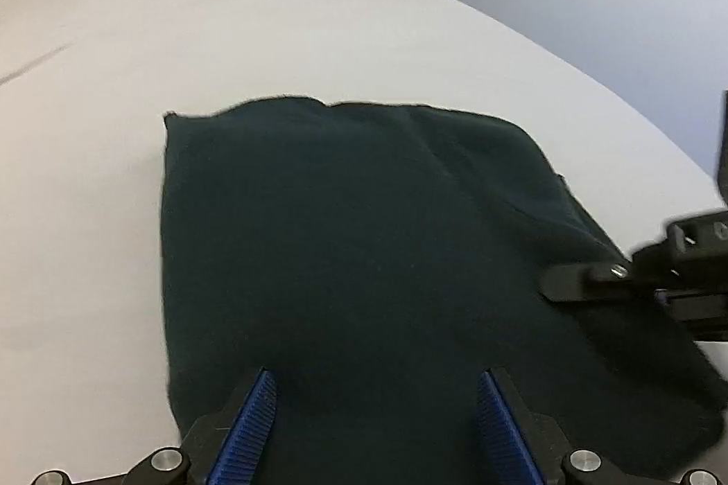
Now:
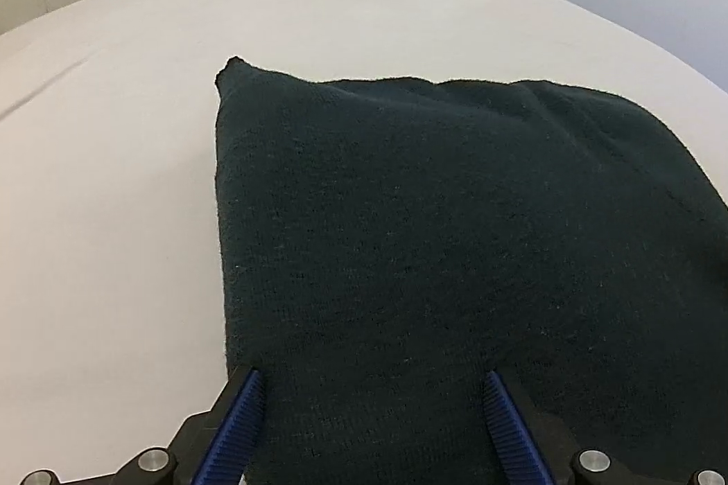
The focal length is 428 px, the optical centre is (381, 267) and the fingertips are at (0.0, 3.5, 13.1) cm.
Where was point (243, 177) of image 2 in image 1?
[182, 205]
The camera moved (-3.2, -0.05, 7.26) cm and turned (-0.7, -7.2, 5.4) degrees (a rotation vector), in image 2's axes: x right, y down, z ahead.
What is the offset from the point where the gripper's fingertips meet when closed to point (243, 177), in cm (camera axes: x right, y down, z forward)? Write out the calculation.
Same point in image 1: (182, 205)
Lens distortion: too large to triangulate
Depth by eye ≈ 15.2 cm
Right of the camera ≈ -5.2 cm
Down from the camera ≈ -3.4 cm
Offset = (right, down, depth) - fingertips = (-5.2, -3.4, 15.2) - (0.0, 3.5, 13.1) = (-5.2, -6.9, 2.1) cm
Between the fingers? no
